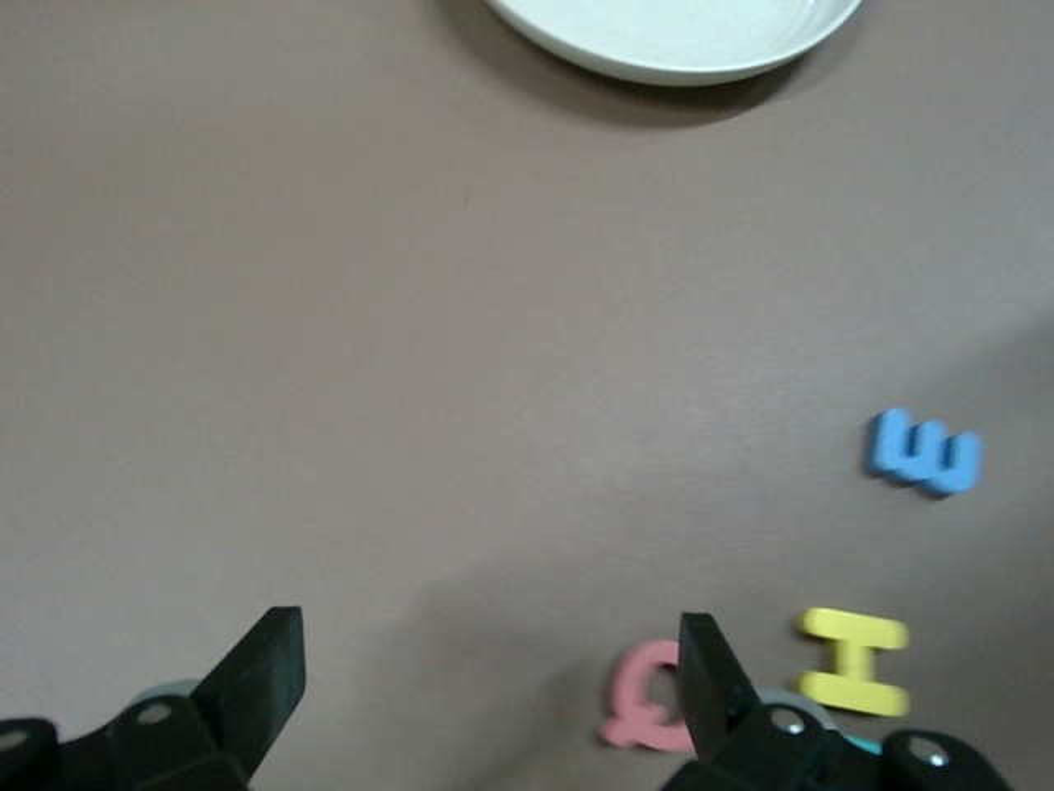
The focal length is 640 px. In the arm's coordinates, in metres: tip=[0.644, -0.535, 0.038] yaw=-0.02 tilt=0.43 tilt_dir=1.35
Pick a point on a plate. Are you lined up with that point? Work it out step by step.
Plate: at (656, 42)
Where the gripper would land: (489, 640)
Offset right in the picture ≈ 0.074 m
Offset up in the picture ≈ 0.250 m
Picture right, in the arm's axes = (cos(yaw), sin(yaw)) = (cos(-0.02), sin(-0.02)) = (1.000, -0.020)
Picture up, in the arm's axes = (-sin(yaw), cos(yaw)) = (0.020, 1.000)
Move = offset right · picture right + offset up · picture up = 0.074 · (1.000, -0.020) + 0.250 · (0.020, 1.000) = (0.079, 0.249) m
Target = tip + move = (0.644, -0.535) + (0.079, 0.249) = (0.723, -0.286) m
Distance to move = √(0.079² + 0.249²) = 0.261 m
Lined up (within 0.02 m)? 0.261 ≥ 0.02, so no
